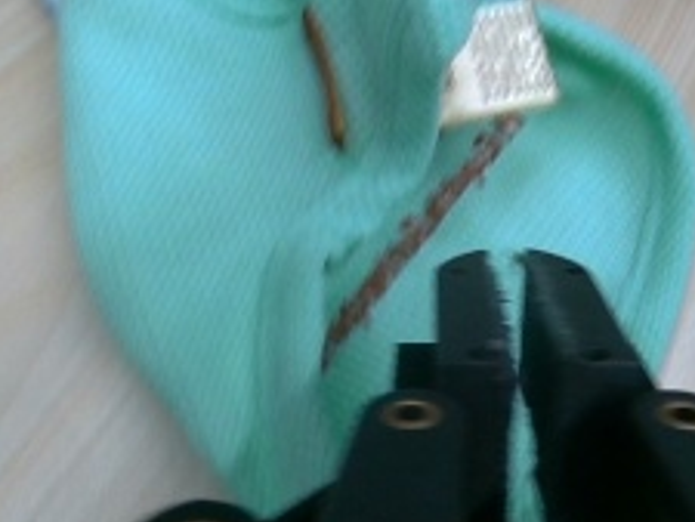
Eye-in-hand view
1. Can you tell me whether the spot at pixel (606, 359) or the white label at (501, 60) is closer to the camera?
spot at pixel (606, 359)
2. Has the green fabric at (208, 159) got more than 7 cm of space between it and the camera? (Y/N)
Y.
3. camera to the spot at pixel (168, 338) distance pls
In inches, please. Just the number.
5.1
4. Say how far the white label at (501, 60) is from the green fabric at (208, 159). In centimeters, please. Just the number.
6.9
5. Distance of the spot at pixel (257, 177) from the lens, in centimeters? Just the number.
15.7
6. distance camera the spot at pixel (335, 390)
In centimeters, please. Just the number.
13.3
